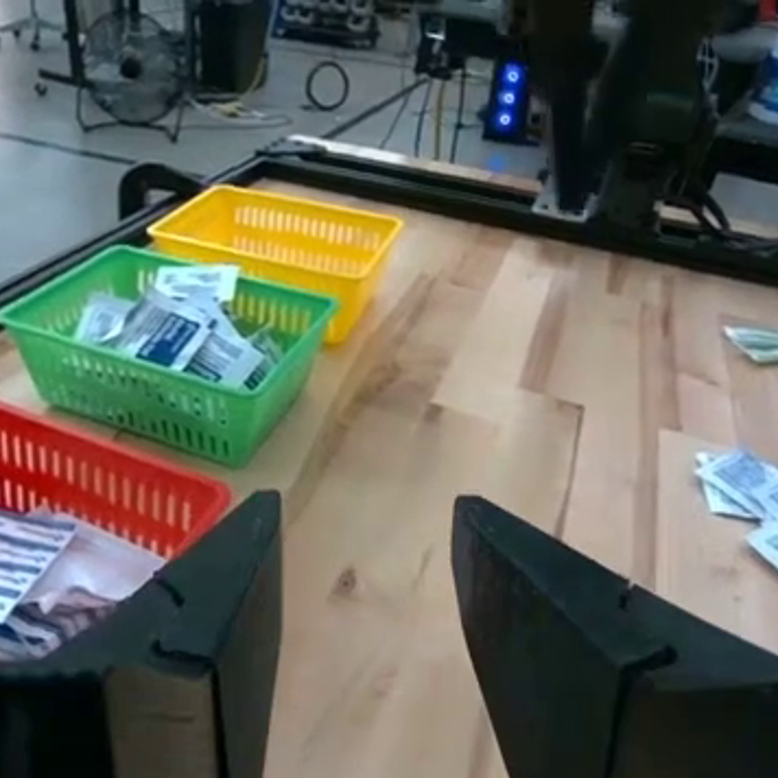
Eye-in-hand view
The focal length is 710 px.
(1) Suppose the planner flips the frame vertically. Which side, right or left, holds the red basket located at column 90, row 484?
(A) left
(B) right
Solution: (A)
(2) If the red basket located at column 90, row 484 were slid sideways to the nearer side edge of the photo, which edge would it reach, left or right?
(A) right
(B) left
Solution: (B)
